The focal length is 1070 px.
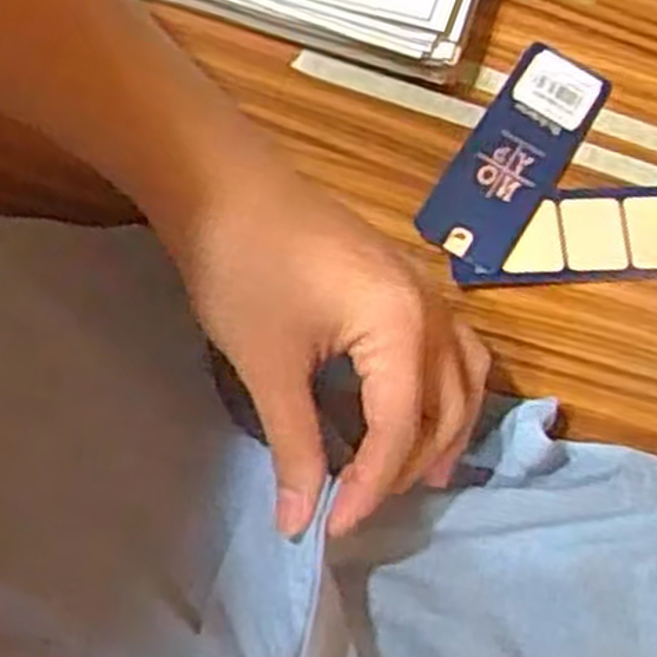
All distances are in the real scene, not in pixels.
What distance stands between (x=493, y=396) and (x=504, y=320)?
3.5 cm

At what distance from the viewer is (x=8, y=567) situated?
42.1 cm

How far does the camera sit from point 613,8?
52.6cm

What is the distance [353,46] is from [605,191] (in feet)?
0.446

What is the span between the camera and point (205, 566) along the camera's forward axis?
40.7cm

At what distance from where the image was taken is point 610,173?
1.656ft

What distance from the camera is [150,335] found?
1.503 ft

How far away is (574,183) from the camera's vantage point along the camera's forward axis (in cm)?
49.9

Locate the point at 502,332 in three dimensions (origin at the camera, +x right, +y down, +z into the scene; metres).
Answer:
(0.079, 0.002, 0.484)

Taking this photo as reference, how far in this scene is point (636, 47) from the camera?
0.523 meters

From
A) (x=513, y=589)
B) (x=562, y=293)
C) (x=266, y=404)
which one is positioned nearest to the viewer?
(x=266, y=404)

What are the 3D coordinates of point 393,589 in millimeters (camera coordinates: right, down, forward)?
(26, 105, 434)

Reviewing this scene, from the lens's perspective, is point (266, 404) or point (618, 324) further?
point (618, 324)

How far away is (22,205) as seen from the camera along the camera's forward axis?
1.613 ft

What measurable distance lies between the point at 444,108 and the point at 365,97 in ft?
0.125

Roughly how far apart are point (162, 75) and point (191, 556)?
0.588 feet

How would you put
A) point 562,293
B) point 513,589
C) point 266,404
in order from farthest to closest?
point 562,293, point 513,589, point 266,404

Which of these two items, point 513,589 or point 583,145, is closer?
point 513,589

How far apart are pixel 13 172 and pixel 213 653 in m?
0.238

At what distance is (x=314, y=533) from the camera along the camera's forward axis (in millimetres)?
390

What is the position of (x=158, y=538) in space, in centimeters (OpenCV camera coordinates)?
(-6.5, 8.1, 41.7)

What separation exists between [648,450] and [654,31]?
208mm

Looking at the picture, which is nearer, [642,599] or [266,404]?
[266,404]
